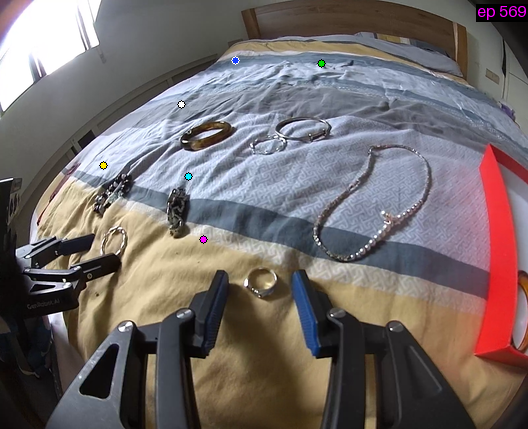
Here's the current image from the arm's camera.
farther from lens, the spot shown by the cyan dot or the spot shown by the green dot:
The spot shown by the green dot
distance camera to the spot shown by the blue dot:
92.5 cm
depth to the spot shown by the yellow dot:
31.8 cm
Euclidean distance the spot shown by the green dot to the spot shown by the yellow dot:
74.5 cm
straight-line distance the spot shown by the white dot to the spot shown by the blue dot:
85.2 cm
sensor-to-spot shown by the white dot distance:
41.7 cm
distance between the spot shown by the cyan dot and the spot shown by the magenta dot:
9.4 cm
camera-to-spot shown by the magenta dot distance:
15.0 cm
